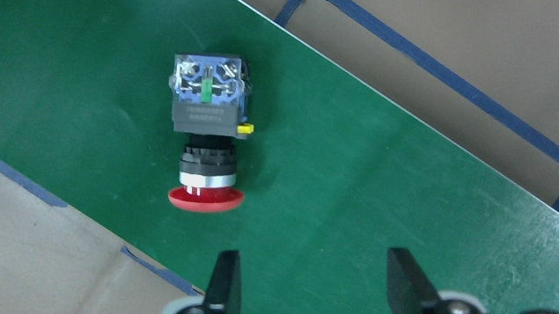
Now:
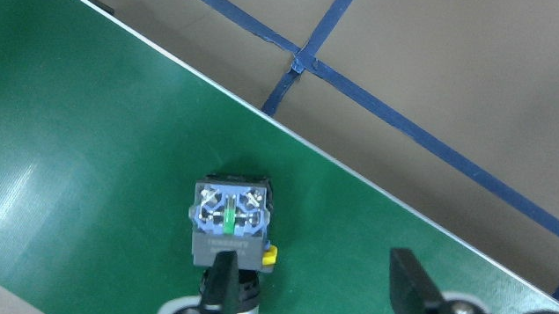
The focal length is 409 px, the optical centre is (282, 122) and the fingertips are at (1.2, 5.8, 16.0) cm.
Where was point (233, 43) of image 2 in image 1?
out of view
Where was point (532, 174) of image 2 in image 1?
[529, 98]
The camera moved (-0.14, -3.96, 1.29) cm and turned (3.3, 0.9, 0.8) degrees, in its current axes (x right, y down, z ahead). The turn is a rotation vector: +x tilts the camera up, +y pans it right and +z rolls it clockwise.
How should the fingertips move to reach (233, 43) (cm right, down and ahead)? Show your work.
In image 1: out of view, so can't triangulate
Depth by eye ≈ 27.9 cm
Right of the camera = (x − centre x) × depth ÷ focal length = (233 − 282) × 27.9 ÷ 409 = -3.3 cm
Down from the camera = (y − centre y) × depth ÷ focal length = (43 − 122) × 27.9 ÷ 409 = -5.4 cm
From the fingertips = (right, down, depth) − fingertips = (-3.3, -5.4, 27.9) − (1.2, 5.8, 16.0) = (-4.5, -11.2, 11.9) cm
Between the fingers? no
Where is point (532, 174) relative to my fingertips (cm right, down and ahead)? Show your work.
In image 1: (529, 98)
Lens distortion: small
Corrected for the turn = (529, 98) rotated by (-3.3, -0.9, -0.8) degrees = (520, 118)
Parallax in y = 118 − 174 = -56 px
Pixels from centre = 118 − 122 = -4 px
Depth = (focal length × move down − pixels from centre × move ahead) ÷ parallax = (409 × (-3.96) − (-4) × 1.29) ÷ (-56) = (-1619.64 − (-5.16)) ÷ (-56) = -1614.48 ÷ (-56) = 28.8 cm
Right of the camera = (x − centre x) × depth ÷ focal length = (532 − 282) × 28.8 ÷ 409 = 17.6 cm
Down from the camera = (y − centre y) × depth ÷ focal length = (174 − 122) × 28.8 ÷ 409 = 3.7 cm
From the fingertips = (right, down, depth) − fingertips = (17.6, 3.7, 28.8) − (1.2, 5.8, 16.0) = (16.4, -2.1, 12.8) cm
Between the fingers? no
